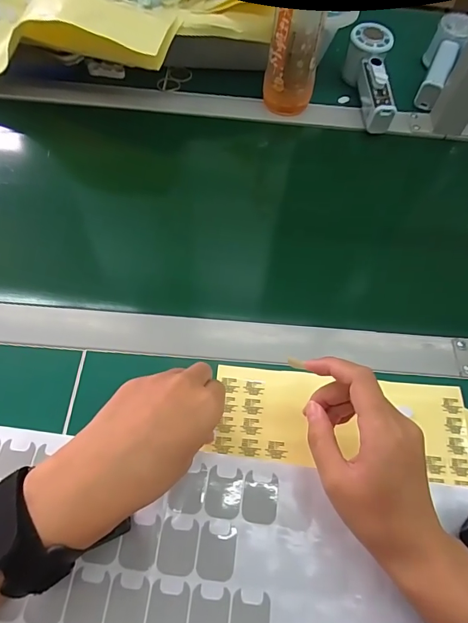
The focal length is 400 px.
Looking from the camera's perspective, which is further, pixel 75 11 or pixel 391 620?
pixel 75 11

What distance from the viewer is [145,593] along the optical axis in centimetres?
26.1

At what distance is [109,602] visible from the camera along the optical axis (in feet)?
0.855

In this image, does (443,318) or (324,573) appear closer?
(324,573)

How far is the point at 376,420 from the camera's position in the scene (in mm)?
248

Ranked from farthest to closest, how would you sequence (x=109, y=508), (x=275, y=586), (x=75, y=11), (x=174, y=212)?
(x=174, y=212), (x=75, y=11), (x=275, y=586), (x=109, y=508)

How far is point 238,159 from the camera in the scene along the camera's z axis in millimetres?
1107

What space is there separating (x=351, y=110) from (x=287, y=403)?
416mm

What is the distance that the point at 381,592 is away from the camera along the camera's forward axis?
0.275m

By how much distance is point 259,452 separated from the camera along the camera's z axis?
1.090 feet

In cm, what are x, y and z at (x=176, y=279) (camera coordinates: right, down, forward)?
(-19.0, -10.4, 132.0)

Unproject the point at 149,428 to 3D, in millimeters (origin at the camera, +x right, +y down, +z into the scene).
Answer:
(-51, 70, 243)

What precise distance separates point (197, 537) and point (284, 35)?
1.680ft

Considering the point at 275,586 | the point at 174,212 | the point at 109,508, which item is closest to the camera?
the point at 109,508

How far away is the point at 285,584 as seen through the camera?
0.897ft

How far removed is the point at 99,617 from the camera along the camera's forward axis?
0.842 ft

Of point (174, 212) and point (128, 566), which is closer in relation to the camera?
point (128, 566)

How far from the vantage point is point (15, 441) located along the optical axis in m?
0.309

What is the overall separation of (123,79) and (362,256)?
61.0cm

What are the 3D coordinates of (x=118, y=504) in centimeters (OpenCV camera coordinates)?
(-6.4, 10.7, 22.2)

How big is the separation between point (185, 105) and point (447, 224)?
0.523m

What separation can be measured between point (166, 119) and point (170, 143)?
0.064 metres

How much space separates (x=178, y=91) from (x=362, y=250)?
0.545m
